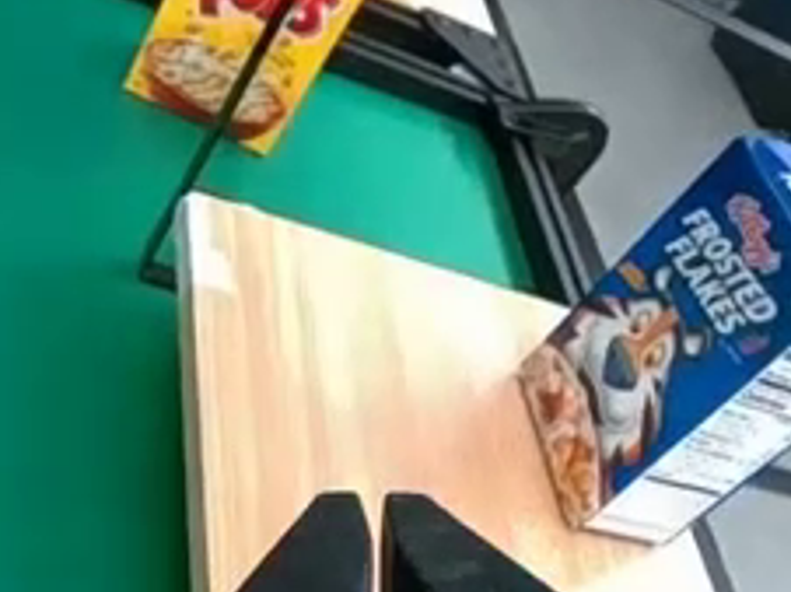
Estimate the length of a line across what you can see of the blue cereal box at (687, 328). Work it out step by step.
True size ≈ 8.0 cm
Edge pixels: (630, 253), (781, 450)
Size in the image = sqrt((781 - 630)^2 + (450 - 253)^2) = 248 px
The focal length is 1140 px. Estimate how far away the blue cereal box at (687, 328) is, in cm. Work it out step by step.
Distance = focal length * true size / size in the image = 1140 * 8.0 / 248 = 36.8 cm
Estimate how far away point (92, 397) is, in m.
0.389
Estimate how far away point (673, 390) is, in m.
0.359
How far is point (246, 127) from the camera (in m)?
0.518
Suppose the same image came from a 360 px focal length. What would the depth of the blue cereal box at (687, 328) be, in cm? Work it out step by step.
Distance = focal length * true size / size in the image = 360 * 8.0 / 248 = 11.6 cm
